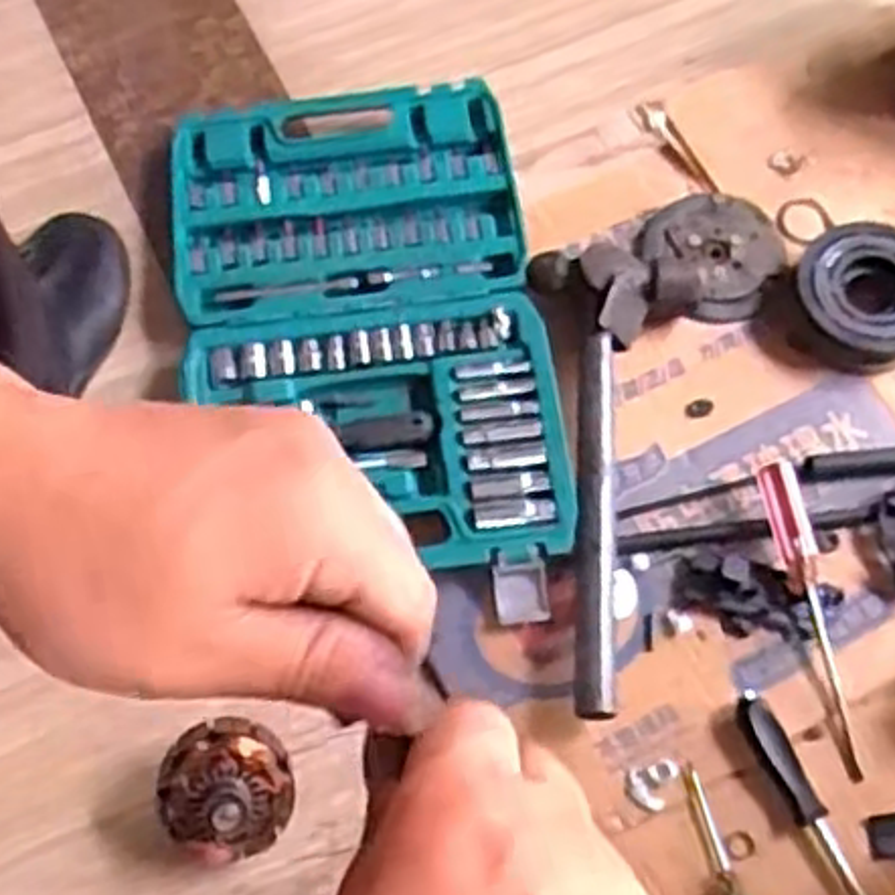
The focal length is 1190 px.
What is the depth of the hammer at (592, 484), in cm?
78.8
